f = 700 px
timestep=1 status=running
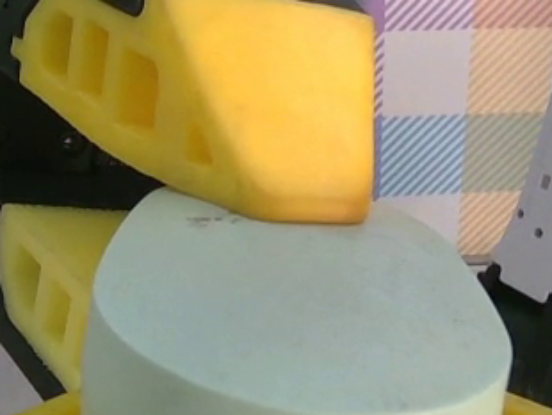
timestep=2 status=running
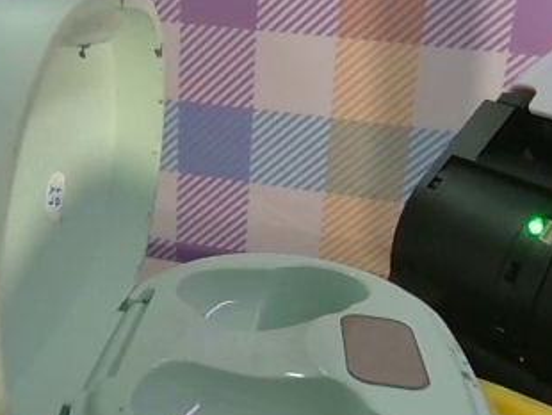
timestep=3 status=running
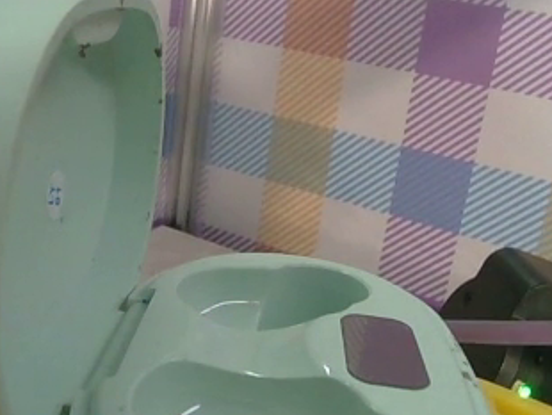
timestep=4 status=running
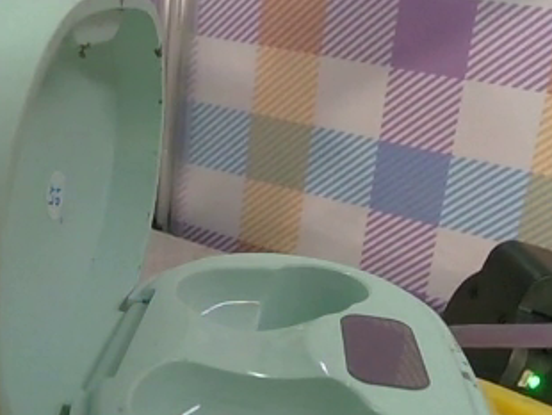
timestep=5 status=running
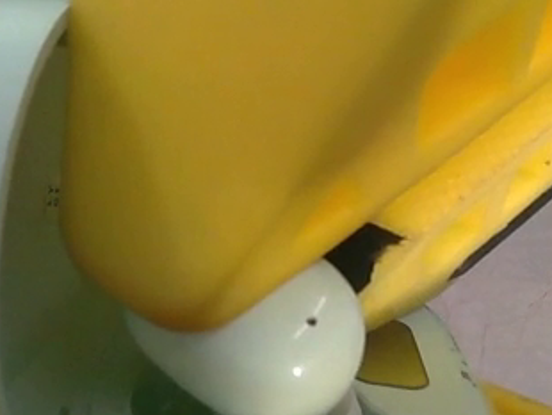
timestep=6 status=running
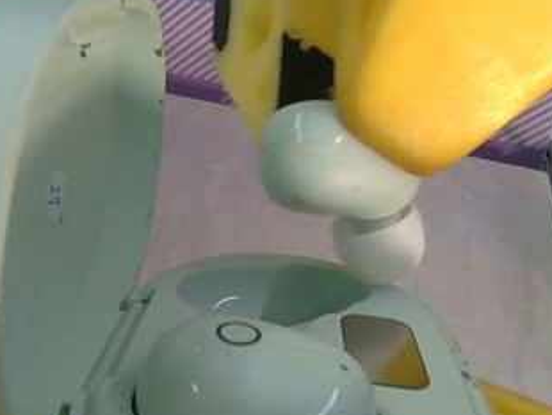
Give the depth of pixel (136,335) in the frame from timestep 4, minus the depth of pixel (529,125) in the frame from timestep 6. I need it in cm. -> -62.8 cm
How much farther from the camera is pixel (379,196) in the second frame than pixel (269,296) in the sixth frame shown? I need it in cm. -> 69.5 cm
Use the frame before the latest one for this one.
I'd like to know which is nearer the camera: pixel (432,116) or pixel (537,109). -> pixel (432,116)
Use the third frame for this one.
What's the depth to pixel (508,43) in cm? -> approx. 75.3 cm
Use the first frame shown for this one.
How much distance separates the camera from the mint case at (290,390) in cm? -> approx. 5.2 cm
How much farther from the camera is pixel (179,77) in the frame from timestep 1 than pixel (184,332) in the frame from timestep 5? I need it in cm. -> 3.0 cm
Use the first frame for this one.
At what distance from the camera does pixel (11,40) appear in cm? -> approx. 11.7 cm
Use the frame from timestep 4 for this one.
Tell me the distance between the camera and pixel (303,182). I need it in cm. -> approx. 90.1 cm
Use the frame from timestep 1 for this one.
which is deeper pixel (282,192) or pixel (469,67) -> pixel (469,67)
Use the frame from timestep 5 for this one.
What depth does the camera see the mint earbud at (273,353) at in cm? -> approx. 5.3 cm
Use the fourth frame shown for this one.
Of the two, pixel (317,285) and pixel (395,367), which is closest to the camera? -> pixel (395,367)
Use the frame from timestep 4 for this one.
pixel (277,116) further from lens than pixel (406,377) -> yes
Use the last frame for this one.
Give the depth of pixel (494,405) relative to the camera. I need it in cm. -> approx. 7.4 cm
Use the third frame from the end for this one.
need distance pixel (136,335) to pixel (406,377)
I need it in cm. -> approx. 3.3 cm
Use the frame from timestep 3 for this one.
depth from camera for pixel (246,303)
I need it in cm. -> approx. 10.5 cm
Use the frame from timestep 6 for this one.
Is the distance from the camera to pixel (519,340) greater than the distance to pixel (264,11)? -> yes
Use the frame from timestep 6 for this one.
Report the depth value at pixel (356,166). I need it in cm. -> approx. 8.2 cm
